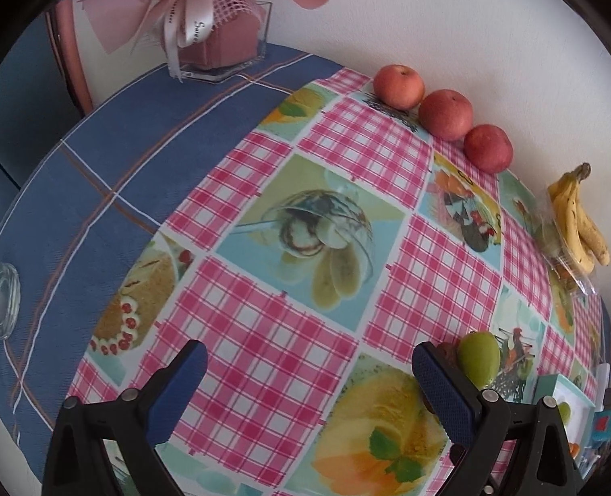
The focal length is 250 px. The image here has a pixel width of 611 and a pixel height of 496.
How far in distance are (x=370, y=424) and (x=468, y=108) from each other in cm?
36.2

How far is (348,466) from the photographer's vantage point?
0.379ft

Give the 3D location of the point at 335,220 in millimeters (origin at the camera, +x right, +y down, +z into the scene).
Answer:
(23, -22, 190)

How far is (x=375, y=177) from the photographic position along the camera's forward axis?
8.27 inches

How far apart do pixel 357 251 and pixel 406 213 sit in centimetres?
6.2

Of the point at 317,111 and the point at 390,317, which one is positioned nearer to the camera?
the point at 390,317

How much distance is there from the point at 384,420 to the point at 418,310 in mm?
86

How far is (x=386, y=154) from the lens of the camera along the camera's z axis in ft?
0.727

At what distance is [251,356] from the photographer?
14.0 centimetres

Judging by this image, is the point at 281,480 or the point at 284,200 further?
the point at 284,200

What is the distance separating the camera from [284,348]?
14.6 centimetres

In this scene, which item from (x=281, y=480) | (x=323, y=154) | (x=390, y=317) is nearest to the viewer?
(x=281, y=480)

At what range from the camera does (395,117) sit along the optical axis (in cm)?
26.7

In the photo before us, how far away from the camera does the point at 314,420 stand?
12.8cm

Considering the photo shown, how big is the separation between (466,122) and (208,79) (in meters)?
0.337

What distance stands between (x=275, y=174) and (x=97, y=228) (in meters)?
0.163

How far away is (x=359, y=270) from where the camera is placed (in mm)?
176

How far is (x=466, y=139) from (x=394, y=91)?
0.117 meters

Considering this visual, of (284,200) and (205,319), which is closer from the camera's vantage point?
(205,319)

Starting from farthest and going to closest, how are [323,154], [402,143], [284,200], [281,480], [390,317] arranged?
[402,143] → [323,154] → [284,200] → [390,317] → [281,480]

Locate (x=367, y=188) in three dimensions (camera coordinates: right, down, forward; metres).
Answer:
(0.054, -0.052, 0.205)

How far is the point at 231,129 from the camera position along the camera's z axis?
21.8 cm

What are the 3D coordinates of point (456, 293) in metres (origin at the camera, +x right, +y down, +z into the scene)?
(0.130, 0.037, 0.182)
